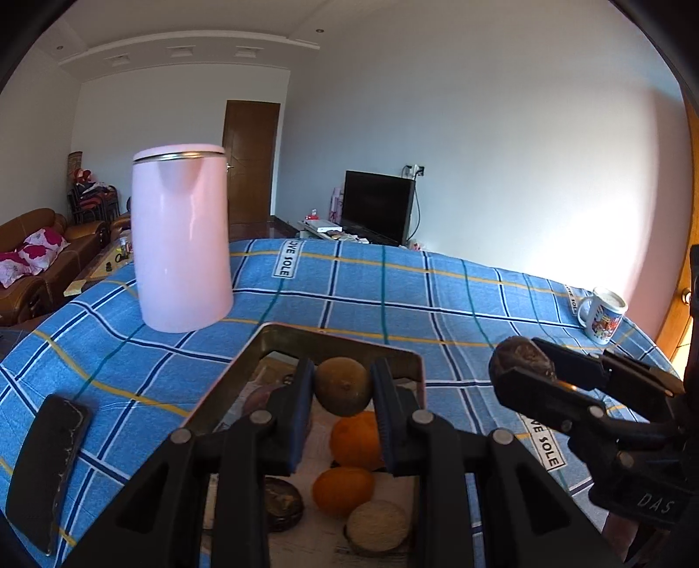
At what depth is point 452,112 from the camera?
126.1 cm

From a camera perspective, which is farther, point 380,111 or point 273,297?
point 380,111

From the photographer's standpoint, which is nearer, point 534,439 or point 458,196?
point 534,439

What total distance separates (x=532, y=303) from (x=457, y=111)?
4.748ft

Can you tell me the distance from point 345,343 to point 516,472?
0.19 m

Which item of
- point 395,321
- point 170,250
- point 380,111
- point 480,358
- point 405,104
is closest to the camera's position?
point 170,250

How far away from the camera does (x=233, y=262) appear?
1.375 ft

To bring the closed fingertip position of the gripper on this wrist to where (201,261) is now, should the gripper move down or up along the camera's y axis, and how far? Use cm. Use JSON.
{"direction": "up", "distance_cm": 7.8}

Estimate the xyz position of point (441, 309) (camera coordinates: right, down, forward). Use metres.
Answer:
(0.155, 0.016, 0.396)

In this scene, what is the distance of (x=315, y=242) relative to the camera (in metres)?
0.45

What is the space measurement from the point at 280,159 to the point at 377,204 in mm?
2833

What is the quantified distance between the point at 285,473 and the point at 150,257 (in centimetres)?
27.8

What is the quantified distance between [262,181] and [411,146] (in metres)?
3.06

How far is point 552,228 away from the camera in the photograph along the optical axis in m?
0.95

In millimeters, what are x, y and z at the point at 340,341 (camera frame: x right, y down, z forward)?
(-1, 38, 237)

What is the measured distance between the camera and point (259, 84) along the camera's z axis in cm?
302.5

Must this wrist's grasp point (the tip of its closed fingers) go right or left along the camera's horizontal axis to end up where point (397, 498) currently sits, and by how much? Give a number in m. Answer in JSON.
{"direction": "right", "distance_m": 0.038}

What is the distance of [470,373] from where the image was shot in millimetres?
271

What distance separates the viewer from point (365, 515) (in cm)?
10.9

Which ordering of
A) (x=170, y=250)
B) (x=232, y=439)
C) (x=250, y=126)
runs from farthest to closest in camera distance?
(x=250, y=126)
(x=170, y=250)
(x=232, y=439)

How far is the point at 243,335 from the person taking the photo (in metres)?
0.29

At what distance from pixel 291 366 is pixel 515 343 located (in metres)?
0.20

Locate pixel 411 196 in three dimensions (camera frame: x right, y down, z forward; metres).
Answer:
(0.427, -0.632, 1.524)

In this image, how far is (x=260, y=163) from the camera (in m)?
3.78

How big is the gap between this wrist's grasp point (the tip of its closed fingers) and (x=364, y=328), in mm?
207

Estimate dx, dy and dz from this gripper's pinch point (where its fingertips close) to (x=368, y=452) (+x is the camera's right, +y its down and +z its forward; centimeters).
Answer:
(1.7, 6.3, 2.0)
